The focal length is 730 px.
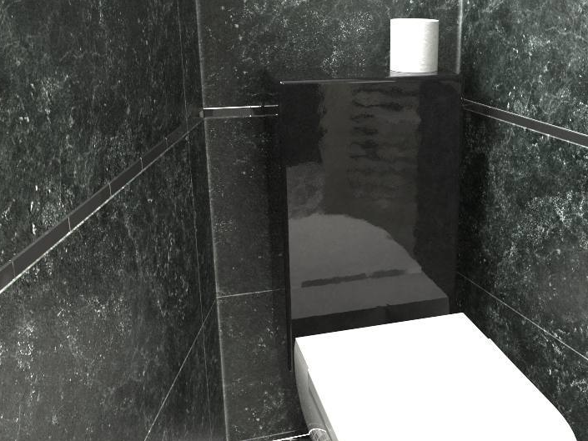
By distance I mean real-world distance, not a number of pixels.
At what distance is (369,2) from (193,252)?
2.69 feet

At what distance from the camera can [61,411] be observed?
1.16 m

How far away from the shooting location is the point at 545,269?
184 centimetres

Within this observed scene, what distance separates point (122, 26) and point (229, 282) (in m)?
0.96

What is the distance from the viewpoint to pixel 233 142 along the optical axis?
80.3 inches

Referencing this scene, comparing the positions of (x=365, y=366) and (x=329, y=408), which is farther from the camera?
(x=365, y=366)

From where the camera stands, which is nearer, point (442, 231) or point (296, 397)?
point (442, 231)

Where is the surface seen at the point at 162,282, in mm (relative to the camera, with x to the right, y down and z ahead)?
(-281, 133, 1649)

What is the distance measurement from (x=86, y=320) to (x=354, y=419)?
602 mm

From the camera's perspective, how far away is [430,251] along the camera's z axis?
6.55ft

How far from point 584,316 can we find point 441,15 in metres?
0.93

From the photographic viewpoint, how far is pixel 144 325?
5.04 ft

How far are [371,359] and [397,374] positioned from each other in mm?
92

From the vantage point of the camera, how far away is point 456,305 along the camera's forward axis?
2307 millimetres

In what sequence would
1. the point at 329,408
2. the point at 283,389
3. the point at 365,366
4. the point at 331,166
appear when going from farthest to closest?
the point at 283,389, the point at 331,166, the point at 365,366, the point at 329,408

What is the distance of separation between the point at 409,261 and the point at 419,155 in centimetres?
30

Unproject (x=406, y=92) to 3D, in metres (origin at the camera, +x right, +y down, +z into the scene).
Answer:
(0.29, -0.33, 1.84)

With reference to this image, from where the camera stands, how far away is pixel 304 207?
1.88 m

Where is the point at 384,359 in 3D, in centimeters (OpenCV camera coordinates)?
(22, 34, 176)

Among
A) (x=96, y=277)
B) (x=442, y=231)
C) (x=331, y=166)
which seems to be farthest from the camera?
(x=442, y=231)

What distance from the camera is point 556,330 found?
72.2 inches

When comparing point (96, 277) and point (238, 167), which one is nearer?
point (96, 277)

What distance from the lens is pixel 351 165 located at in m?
1.87
